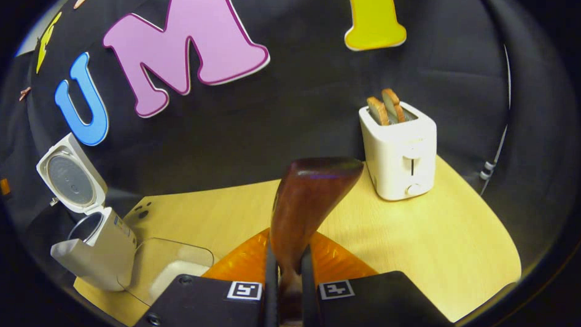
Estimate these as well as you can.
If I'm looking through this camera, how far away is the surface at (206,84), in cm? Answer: 34.6cm
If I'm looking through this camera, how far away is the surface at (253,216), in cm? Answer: 44.9cm
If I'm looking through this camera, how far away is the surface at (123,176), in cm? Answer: 55.0cm
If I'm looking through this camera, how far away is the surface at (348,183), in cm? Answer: 7.4cm
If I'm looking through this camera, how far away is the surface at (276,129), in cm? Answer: 45.2cm
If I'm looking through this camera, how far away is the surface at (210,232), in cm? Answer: 43.2cm
